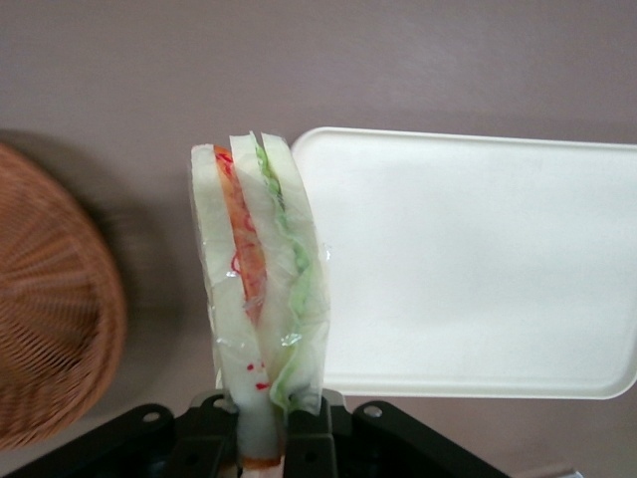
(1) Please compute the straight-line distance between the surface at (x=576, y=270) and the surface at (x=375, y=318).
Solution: I get 20.6 cm.
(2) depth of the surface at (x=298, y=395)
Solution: Somewhere near 11.2 cm.
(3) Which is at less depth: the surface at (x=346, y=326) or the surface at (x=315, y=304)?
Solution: the surface at (x=315, y=304)
